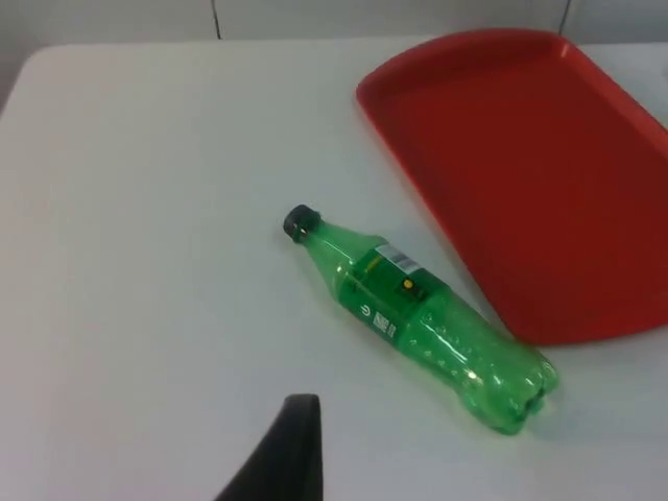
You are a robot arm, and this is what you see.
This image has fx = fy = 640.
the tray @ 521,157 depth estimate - 0.61 m
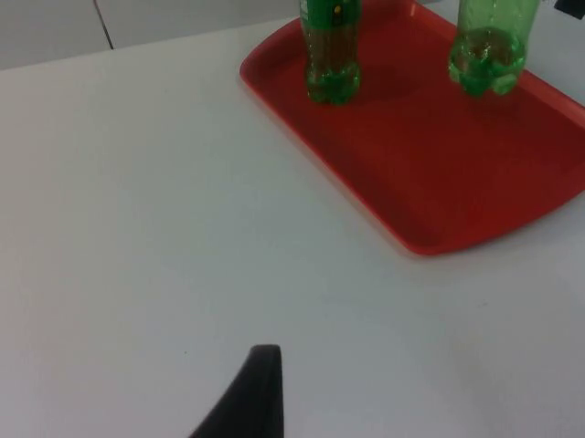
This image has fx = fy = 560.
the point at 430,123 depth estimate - 0.59 m
